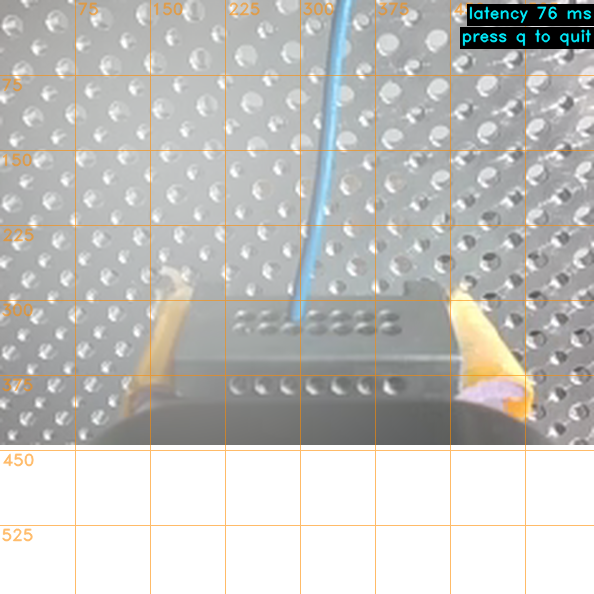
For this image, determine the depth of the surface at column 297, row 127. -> Looks like 330 mm.
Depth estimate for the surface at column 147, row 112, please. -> The surface at column 147, row 112 sits about 335 mm away.
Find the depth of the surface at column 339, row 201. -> Somewhere near 340 mm.
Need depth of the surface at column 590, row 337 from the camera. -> Approximately 350 mm.
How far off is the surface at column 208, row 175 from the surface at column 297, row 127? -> Around 47 mm, point to point.
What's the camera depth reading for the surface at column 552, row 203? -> It's 329 mm away.
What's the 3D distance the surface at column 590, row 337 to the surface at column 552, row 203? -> Straight line: 69 mm.
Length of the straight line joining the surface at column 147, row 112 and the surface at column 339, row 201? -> About 94 mm apart.
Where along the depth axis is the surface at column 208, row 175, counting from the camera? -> About 343 mm from the camera.
